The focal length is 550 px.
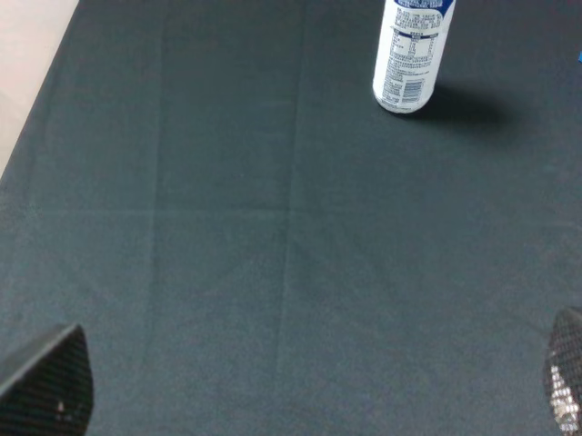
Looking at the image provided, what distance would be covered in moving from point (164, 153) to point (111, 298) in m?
0.127

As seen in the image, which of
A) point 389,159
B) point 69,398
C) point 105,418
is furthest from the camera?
point 389,159

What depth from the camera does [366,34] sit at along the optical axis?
1.709ft

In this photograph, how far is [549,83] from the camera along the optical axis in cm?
48.5

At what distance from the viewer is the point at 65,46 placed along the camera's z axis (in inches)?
20.29

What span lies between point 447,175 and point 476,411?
0.178 meters

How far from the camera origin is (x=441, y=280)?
0.385 metres

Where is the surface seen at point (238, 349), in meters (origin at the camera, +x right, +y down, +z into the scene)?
(-0.033, 0.087, 0.360)

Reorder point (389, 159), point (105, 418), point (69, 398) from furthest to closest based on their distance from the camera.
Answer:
point (389, 159) → point (105, 418) → point (69, 398)

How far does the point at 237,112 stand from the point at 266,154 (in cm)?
5.3

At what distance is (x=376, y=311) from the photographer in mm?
373

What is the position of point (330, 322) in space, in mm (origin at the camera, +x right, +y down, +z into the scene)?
(27, 72, 369)

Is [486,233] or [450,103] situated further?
[450,103]

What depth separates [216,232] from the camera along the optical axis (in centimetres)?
40.7

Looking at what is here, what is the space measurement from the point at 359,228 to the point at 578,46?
0.941 ft

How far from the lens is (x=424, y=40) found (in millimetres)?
397

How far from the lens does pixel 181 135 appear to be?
45.7 centimetres

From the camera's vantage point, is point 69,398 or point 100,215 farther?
point 100,215

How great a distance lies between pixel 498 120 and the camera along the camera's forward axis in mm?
463

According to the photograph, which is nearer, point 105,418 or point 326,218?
point 105,418

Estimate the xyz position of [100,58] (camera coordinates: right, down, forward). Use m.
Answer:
(-0.172, -0.142, 0.506)

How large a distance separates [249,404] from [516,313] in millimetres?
185

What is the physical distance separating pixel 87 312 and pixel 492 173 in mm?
315
